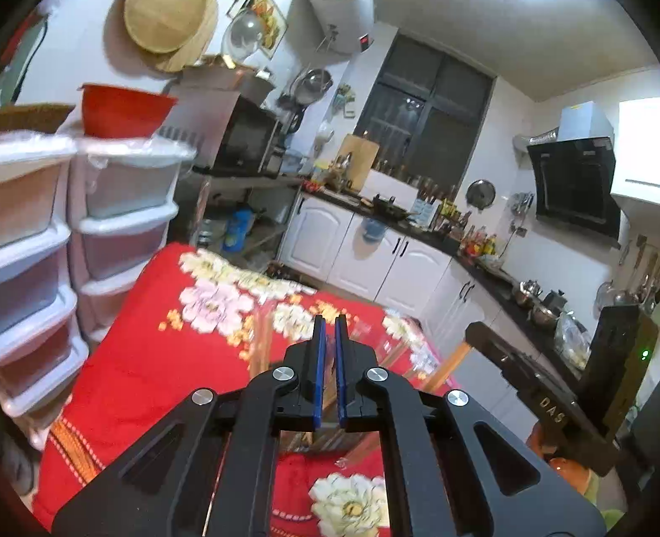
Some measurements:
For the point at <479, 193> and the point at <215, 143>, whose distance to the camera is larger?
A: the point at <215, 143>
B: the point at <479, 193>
B: the point at <479, 193>
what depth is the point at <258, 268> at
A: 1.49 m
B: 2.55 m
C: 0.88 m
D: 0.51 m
A: 1.49 m
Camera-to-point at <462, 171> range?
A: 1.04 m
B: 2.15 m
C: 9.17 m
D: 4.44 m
B: 2.15 m
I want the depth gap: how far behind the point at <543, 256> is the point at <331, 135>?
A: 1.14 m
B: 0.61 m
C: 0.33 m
B: 0.61 m
